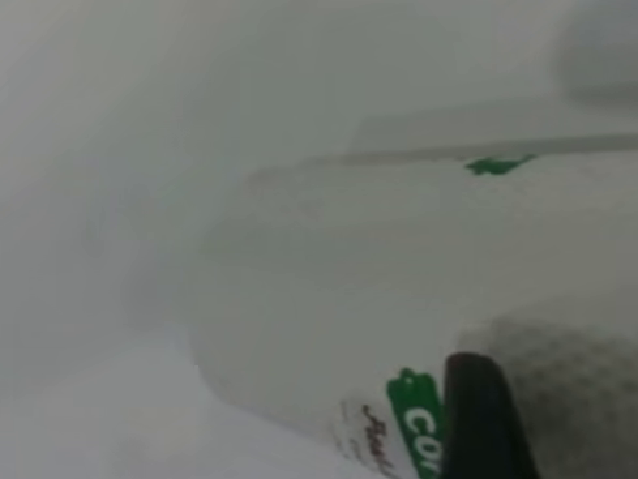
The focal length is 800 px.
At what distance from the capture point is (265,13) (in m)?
0.22

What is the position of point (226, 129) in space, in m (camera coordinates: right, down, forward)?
(-0.027, -0.032, 0.235)

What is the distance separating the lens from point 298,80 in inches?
8.73

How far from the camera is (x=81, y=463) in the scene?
0.28 meters

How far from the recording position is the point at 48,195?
26.6cm

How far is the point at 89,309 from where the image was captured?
0.27 m

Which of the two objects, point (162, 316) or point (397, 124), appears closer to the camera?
point (397, 124)

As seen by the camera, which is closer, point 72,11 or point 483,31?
point 483,31

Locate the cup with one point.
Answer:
(337, 324)

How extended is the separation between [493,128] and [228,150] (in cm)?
7.8

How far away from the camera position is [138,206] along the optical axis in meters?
0.25

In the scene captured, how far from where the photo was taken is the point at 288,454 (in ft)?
0.79

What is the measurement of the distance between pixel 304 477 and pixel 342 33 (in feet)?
0.42

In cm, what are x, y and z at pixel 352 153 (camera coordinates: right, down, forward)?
(0.9, -2.4, 22.2)

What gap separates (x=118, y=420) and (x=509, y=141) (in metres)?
0.16

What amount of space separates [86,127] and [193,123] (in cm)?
4.0

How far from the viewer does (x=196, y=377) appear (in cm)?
25.2

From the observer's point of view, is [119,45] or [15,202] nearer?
[119,45]
